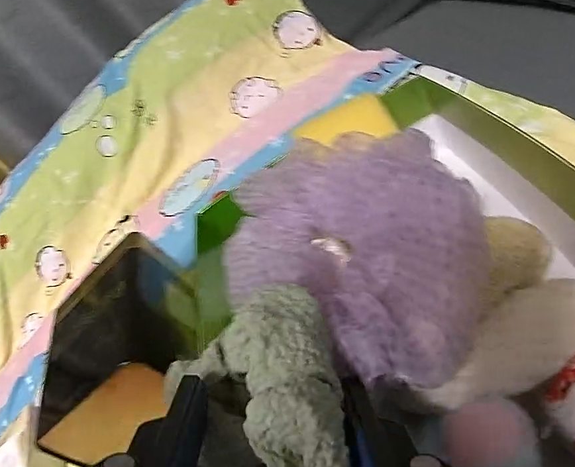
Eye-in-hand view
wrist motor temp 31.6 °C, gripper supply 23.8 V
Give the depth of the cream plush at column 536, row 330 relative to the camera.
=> 107 millimetres
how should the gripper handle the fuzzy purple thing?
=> Grip it gently around its soft body and lift slowly so it doesn't snag on its neighbours.
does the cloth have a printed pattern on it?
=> Yes, cartoon-style prints.
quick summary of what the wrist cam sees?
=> Several soft, plush-looking items in and around a green-sided box, with a dark open box to the left, on a colourful cartoon-print cloth.
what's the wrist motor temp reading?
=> 31.6 °C
